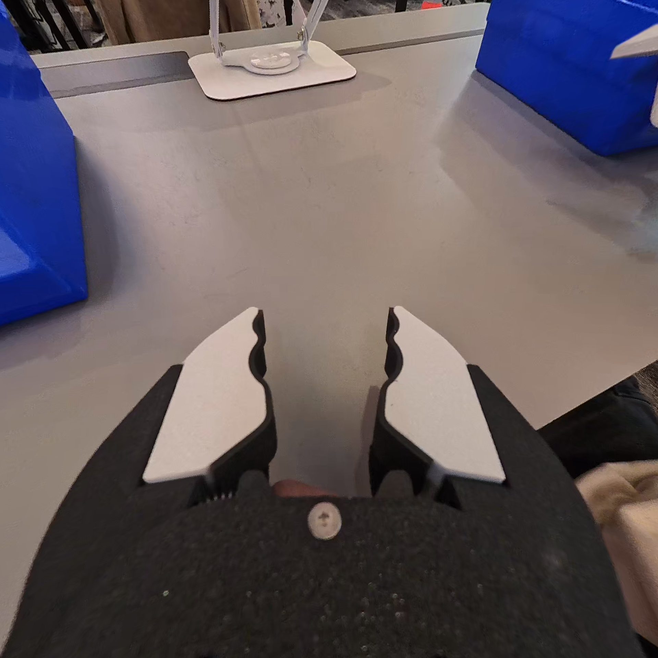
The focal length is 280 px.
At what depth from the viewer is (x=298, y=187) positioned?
10.83 inches

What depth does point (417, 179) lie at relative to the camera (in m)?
0.28

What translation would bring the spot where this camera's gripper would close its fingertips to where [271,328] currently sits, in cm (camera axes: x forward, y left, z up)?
(4.9, 3.9, -0.9)

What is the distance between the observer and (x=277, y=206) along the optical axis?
0.26 meters

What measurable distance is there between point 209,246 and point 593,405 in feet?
1.42

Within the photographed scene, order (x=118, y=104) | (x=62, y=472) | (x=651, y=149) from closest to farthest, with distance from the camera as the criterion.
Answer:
(x=62, y=472) < (x=651, y=149) < (x=118, y=104)

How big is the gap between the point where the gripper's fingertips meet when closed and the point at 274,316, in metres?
0.07

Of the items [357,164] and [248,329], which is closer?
[248,329]

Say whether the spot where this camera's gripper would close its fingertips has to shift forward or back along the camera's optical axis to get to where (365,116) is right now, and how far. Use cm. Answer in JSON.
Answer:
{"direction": "forward", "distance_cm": 20.9}

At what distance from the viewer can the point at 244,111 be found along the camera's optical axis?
1.162 ft

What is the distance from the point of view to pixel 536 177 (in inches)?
11.39

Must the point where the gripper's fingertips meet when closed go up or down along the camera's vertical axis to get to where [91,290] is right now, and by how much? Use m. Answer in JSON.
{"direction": "up", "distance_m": 0.019}

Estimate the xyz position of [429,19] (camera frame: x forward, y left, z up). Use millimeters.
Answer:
(562, -204, 631)

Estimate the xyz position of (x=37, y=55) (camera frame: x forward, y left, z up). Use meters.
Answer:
(0.434, 0.458, 0.429)

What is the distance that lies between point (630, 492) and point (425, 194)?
0.31m

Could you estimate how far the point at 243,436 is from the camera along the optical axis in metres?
0.07

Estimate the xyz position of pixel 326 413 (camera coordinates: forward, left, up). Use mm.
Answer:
(164, 1, -50)

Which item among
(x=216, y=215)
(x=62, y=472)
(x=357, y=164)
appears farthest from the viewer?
(x=357, y=164)

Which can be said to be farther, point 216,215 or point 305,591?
point 216,215

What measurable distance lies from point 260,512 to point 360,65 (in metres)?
0.60

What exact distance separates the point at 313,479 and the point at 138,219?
0.859ft

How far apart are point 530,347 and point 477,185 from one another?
184 mm

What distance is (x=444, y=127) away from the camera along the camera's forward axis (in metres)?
0.34

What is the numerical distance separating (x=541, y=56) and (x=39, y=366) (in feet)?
1.96

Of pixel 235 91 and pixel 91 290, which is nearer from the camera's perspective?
pixel 91 290

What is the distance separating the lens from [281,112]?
0.35 m

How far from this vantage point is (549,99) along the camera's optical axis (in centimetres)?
34.9
